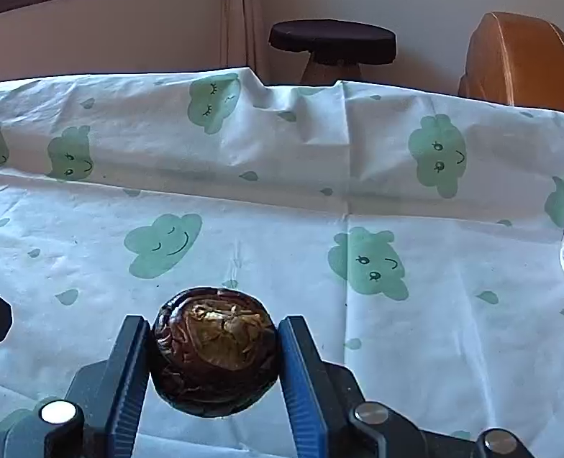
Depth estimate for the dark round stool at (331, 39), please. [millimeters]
1774 mm

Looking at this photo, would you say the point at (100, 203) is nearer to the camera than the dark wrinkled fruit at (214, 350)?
nope

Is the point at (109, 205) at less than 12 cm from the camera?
nope

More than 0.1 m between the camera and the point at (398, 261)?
yep

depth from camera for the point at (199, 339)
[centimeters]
10.6 cm

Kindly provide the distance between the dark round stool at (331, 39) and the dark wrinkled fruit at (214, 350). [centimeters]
188.4 cm

